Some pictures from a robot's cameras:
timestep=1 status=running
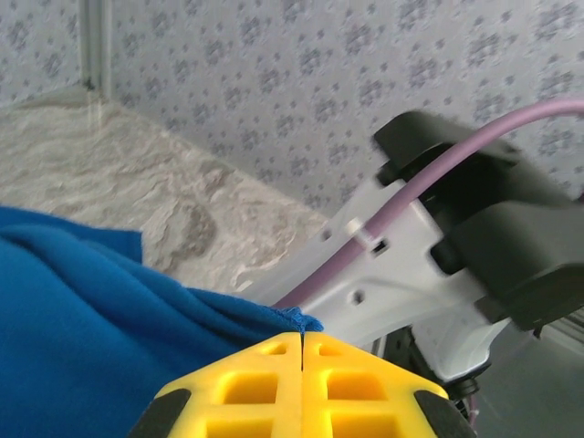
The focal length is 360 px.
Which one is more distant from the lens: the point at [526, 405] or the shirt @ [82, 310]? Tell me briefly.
the point at [526, 405]
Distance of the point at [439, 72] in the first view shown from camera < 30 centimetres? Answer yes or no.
no
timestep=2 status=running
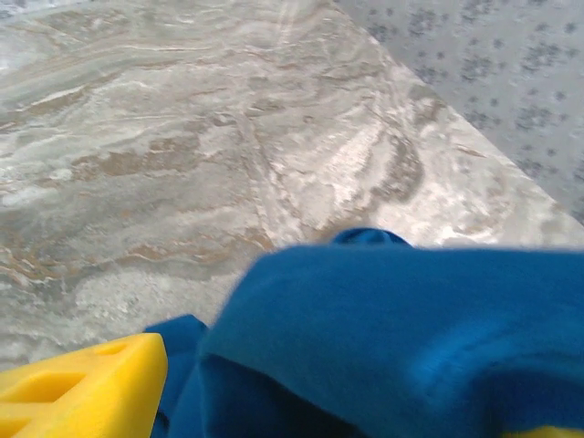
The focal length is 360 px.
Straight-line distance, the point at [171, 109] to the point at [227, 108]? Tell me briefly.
6.2 centimetres
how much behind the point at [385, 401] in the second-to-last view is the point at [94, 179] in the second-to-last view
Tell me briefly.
49.5 centimetres, approximately.
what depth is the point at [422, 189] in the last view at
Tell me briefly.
Estimated at 44.0 centimetres.
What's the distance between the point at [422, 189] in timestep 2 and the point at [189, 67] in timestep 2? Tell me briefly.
31.5 centimetres
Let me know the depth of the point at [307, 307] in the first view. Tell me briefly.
Approximately 16.2 centimetres.
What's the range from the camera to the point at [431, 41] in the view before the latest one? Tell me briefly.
It's roughly 52.9 centimetres from the lens.
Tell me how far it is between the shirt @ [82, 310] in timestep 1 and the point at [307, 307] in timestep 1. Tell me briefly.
roughly 8.9 centimetres
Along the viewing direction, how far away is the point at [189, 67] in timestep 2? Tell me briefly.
Maybe 41.7 centimetres.
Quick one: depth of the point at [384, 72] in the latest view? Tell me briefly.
Roughly 53.3 centimetres.
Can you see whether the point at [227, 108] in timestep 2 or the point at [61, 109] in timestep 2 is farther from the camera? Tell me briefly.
The point at [227, 108] in timestep 2, I'd say.
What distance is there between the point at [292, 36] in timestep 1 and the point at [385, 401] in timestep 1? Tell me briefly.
62.8 centimetres or so.
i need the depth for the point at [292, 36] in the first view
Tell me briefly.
Maybe 59.0 centimetres.
